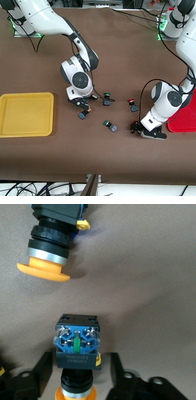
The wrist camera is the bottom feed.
nearer to lens (the point at [100, 226] / the point at [171, 327]):
The point at [100, 226].
measured depth of the point at [169, 323]:
15.4 cm.
closer: the point at [65, 390] or the point at [52, 276]:
The point at [52, 276].
